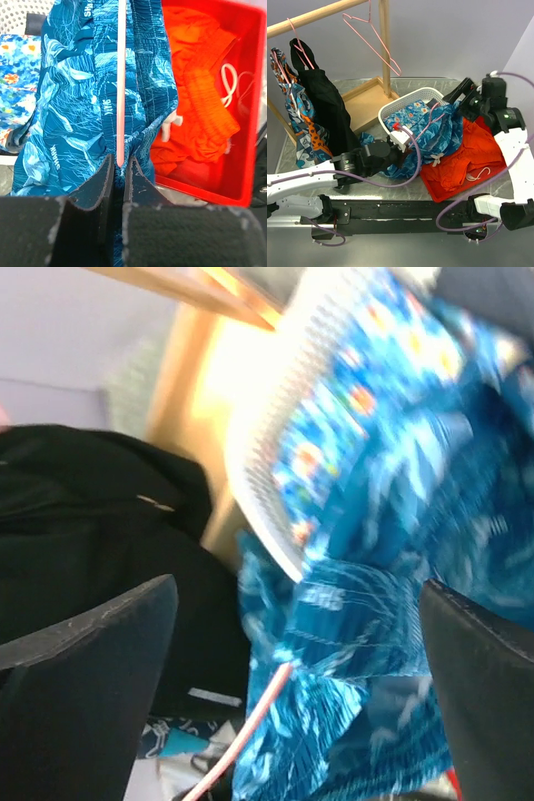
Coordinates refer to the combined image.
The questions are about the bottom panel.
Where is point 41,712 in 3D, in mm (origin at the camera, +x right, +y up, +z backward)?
(-39, -31, -80)

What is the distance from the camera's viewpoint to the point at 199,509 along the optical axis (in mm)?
673

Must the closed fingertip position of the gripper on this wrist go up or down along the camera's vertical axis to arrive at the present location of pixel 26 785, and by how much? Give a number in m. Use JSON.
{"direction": "down", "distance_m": 0.026}

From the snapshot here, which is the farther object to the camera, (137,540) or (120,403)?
(120,403)

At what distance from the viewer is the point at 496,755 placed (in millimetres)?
81

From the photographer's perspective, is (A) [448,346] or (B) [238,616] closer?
(A) [448,346]

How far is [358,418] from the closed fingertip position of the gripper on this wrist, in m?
0.328

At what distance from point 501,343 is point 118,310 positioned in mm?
620

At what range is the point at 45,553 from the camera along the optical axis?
19.98 inches

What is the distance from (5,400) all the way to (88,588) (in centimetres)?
56.7

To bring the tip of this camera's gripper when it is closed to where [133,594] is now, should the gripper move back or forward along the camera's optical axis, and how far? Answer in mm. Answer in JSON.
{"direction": "back", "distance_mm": 23}

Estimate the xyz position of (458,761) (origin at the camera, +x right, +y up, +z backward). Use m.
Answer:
(0.047, -0.056, -0.103)

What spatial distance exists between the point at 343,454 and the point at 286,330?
0.135 metres

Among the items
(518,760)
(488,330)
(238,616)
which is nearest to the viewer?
(518,760)

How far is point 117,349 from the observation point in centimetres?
83.0

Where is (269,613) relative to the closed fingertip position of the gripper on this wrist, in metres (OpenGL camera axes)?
(-0.007, -0.076, -0.369)

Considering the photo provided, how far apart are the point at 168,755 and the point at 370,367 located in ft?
1.832

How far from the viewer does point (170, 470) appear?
692 mm

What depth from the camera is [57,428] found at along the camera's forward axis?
685 mm

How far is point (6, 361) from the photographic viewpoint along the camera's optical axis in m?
0.815

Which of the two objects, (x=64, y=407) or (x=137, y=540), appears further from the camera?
(x=64, y=407)

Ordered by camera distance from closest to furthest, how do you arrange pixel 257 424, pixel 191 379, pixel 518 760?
pixel 518 760 → pixel 257 424 → pixel 191 379

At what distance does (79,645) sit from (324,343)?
43.5 cm

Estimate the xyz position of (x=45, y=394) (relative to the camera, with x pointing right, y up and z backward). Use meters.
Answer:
(-0.441, 0.279, -0.912)

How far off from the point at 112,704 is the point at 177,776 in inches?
24.97

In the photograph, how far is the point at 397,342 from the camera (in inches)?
15.51

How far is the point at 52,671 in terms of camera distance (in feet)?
0.271
